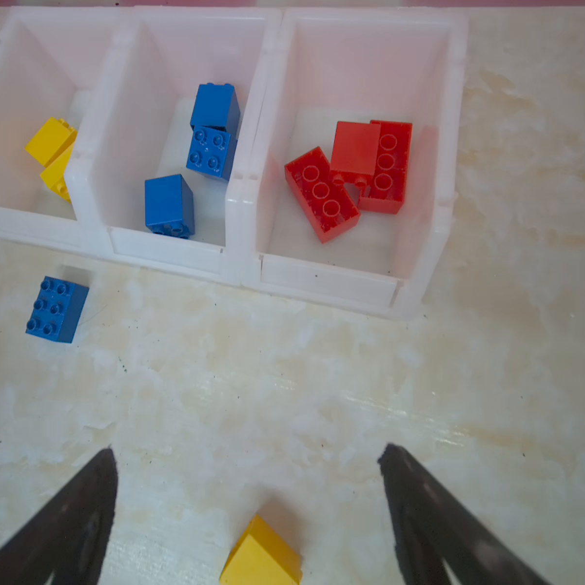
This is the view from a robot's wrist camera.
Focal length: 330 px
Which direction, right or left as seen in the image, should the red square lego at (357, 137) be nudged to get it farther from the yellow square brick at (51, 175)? right
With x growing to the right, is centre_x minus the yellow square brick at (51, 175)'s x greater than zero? yes
